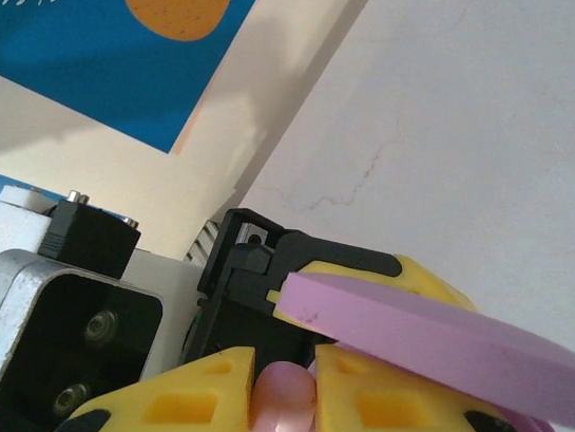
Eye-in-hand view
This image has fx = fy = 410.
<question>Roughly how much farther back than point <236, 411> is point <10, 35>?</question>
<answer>~41.6 cm</answer>
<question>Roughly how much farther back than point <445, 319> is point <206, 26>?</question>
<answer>~51.9 cm</answer>
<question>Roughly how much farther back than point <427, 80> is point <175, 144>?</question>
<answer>~15.3 cm</answer>
